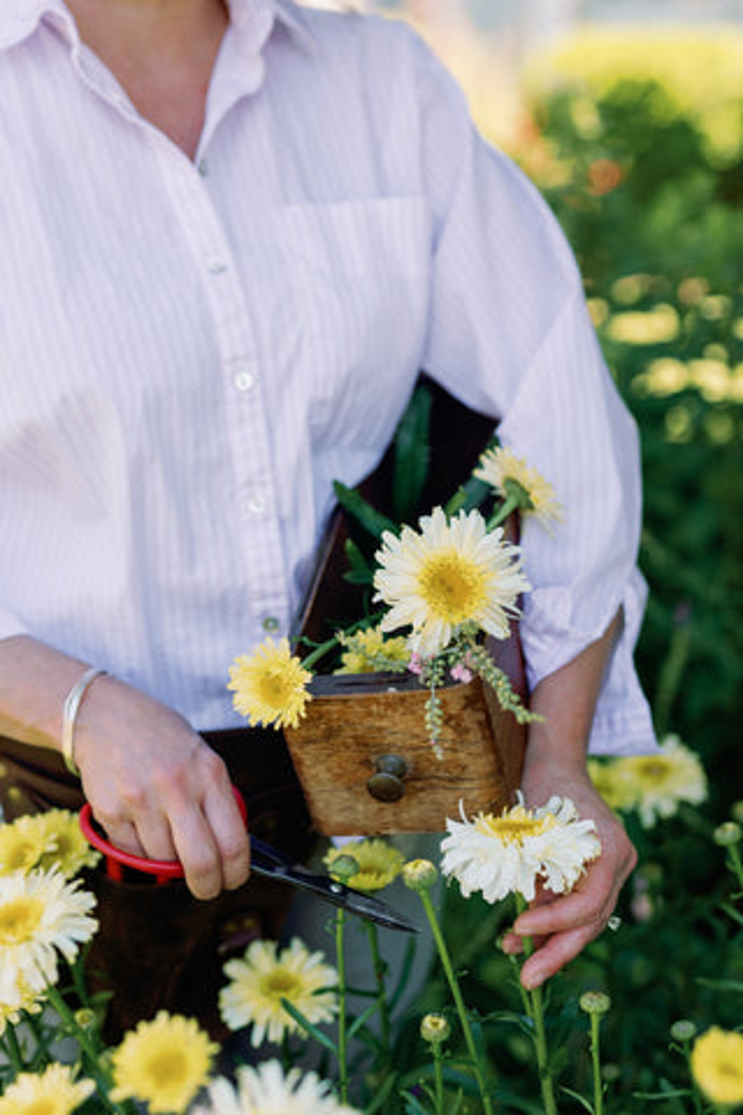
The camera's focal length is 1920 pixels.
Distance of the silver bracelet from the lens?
~1.15 m.
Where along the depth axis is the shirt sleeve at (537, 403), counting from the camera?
~1.31 m.
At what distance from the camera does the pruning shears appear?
~1.15 m.
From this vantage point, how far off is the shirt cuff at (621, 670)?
~1.32 m.
